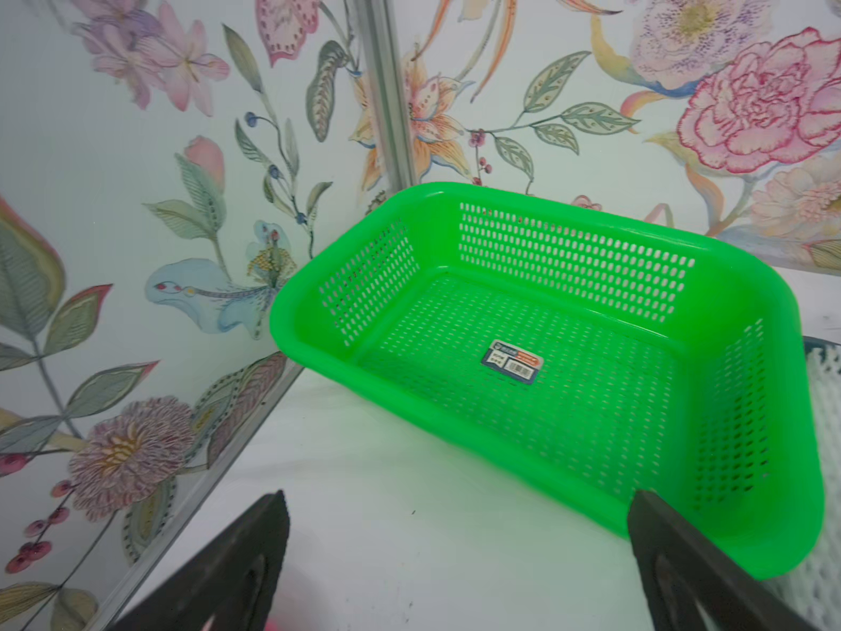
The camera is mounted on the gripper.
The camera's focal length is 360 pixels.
- The stem at (114, 511): left or right of the hand?
a. right b. left
- b.
- What is the depth gap between the gripper fingertips and the stem at (114, 511), along the approach direction only?
a. 0.029 m b. 0.122 m c. 0.059 m d. 0.014 m
- b.
